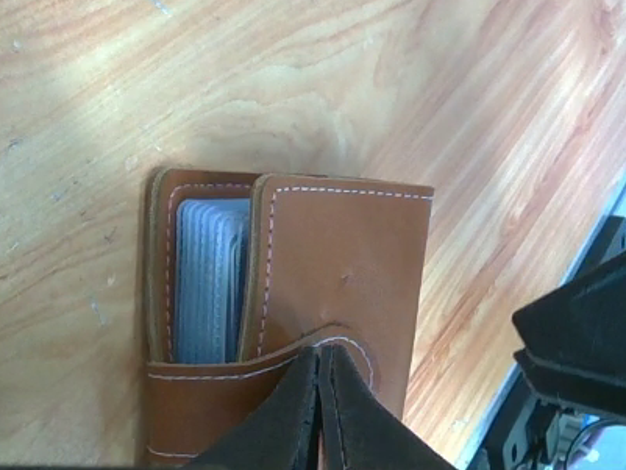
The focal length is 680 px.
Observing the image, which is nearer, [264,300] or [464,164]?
[264,300]

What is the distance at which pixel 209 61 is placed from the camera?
0.148m

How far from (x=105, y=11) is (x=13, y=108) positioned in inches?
1.02

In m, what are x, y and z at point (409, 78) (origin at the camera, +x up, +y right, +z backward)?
(0.048, 0.030, -0.213)

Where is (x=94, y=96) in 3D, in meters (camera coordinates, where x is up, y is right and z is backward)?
(0.026, -0.041, -0.127)

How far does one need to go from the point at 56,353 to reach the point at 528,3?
23.4cm

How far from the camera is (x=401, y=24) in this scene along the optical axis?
20.5cm

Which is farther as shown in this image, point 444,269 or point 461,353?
point 461,353

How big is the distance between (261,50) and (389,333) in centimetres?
7.6

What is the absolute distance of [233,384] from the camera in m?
0.136

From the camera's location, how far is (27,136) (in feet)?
0.386

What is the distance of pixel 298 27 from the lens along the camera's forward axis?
169 millimetres

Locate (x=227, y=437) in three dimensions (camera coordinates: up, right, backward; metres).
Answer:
(-0.028, -0.012, -0.091)

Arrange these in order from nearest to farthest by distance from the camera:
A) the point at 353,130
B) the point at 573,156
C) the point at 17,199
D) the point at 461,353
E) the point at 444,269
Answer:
1. the point at 17,199
2. the point at 353,130
3. the point at 444,269
4. the point at 461,353
5. the point at 573,156

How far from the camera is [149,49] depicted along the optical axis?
0.443ft

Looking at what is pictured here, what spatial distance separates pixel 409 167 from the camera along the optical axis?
0.221 m

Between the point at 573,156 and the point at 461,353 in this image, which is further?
the point at 573,156

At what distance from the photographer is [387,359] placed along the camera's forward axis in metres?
0.174

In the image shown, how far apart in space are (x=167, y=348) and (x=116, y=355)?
11mm

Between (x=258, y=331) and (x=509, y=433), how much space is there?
220mm

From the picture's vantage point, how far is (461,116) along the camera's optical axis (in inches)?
9.66

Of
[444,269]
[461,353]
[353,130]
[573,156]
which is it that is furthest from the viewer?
[573,156]

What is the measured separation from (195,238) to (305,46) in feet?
0.203
